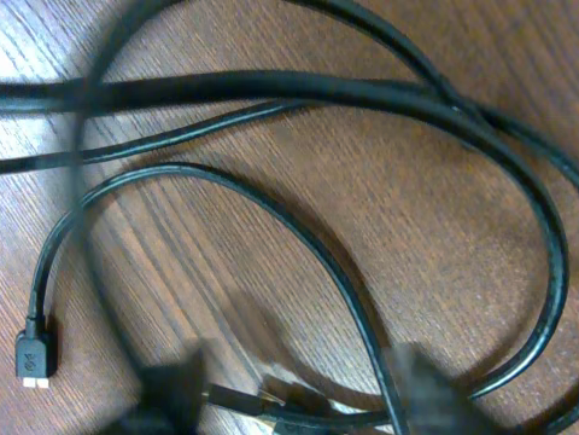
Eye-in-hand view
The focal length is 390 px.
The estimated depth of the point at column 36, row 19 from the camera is 175 mm.
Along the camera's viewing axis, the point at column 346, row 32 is 147 mm out.
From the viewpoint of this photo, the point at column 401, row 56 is 143 mm away.
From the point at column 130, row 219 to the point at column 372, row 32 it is 126 mm.
